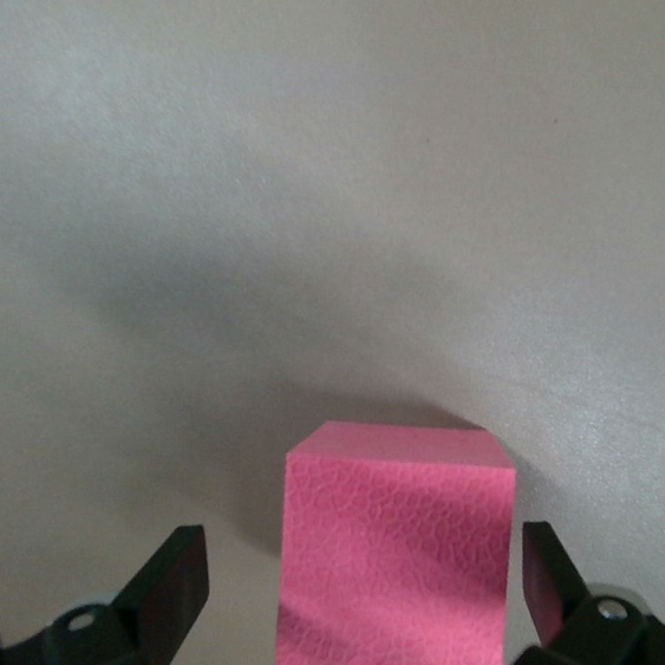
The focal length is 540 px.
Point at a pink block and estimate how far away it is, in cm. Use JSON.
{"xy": [399, 511], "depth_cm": 13.5}
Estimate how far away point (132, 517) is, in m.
0.20
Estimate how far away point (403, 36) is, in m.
0.19
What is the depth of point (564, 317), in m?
0.19
